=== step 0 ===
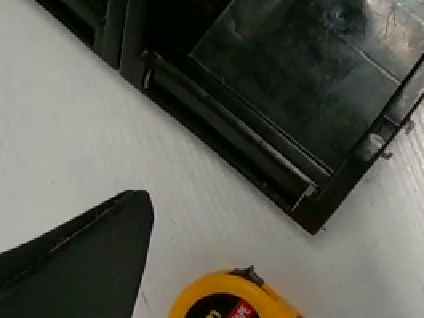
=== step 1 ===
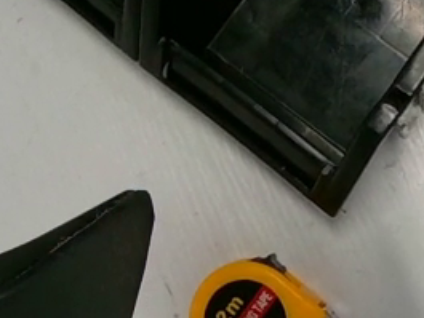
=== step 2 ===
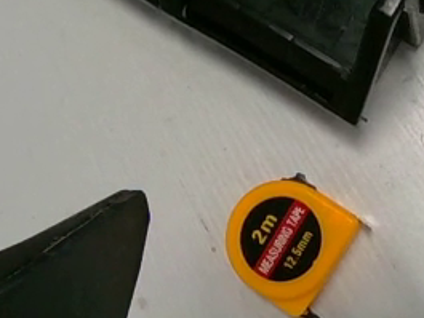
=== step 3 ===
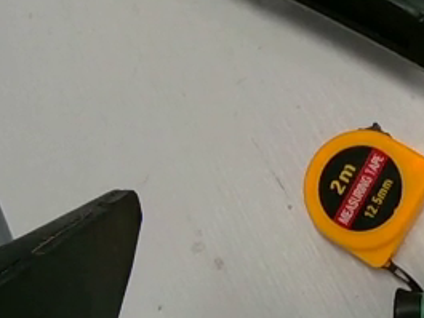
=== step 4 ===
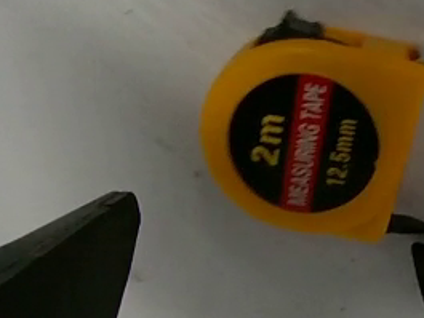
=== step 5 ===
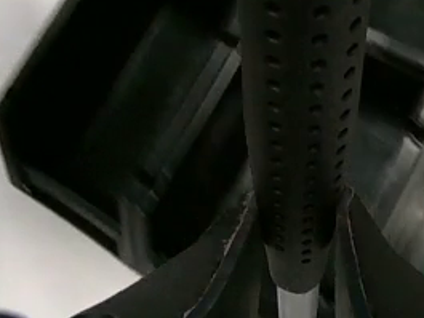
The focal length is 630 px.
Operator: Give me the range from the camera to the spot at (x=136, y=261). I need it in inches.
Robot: 15.0 inches
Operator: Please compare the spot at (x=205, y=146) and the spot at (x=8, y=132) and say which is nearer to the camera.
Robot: the spot at (x=205, y=146)
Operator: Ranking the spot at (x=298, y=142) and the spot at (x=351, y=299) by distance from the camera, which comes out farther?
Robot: the spot at (x=298, y=142)
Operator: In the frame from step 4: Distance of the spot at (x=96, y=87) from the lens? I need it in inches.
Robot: 7.7 inches
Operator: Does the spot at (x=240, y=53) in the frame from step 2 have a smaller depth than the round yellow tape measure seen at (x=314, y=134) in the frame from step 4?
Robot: no
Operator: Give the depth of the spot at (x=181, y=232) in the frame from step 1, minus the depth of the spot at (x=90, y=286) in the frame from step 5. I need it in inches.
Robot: -4.4 inches
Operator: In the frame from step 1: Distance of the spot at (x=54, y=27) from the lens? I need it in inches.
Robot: 14.3 inches
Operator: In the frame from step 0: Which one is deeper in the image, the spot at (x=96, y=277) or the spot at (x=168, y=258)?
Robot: the spot at (x=168, y=258)
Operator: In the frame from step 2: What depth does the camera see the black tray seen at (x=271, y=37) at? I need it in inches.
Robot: 11.6 inches
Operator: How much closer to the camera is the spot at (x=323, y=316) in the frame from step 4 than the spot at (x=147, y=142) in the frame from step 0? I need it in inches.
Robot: 4.8 inches
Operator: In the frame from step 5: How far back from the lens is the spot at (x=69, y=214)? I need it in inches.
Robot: 16.5 inches
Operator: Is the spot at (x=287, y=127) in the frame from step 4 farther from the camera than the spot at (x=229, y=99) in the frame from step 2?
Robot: no
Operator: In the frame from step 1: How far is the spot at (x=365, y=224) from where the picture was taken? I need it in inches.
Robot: 11.8 inches
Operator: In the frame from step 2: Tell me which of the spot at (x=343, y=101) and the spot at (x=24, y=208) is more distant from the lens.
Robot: the spot at (x=24, y=208)
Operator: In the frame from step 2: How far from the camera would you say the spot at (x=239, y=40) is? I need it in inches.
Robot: 12.1 inches
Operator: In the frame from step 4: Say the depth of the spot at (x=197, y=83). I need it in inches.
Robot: 7.3 inches
